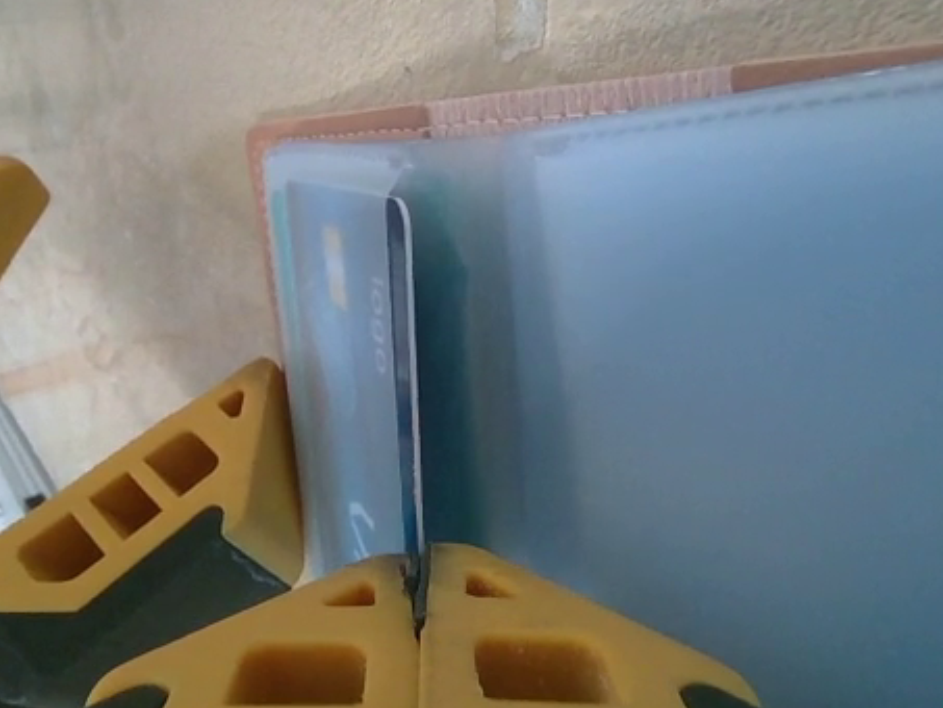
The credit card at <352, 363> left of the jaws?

Yep.

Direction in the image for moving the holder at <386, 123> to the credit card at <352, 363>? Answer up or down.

down

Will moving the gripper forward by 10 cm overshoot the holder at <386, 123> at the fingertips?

Yep.

